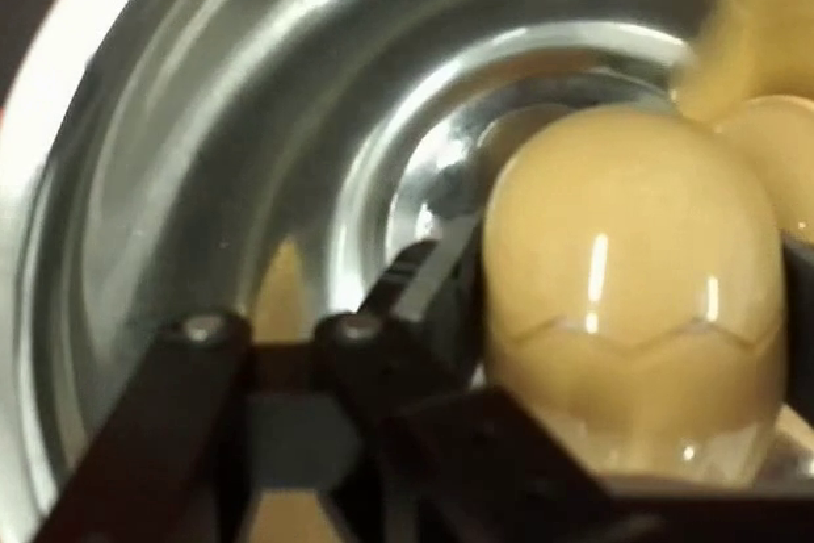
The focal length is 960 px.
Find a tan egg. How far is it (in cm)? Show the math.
Pixel: (633, 243)
Endpoints: (634, 109), (634, 475)
Apparent size = 475 - 109 = 366 px
Physical size ~ 5.3 cm
Distance = focal length * physical size / apparent size = 960 * 5.3 / 366 = 13.9 cm
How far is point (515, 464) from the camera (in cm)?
9.2
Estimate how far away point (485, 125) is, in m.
0.201
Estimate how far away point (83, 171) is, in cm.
15.7
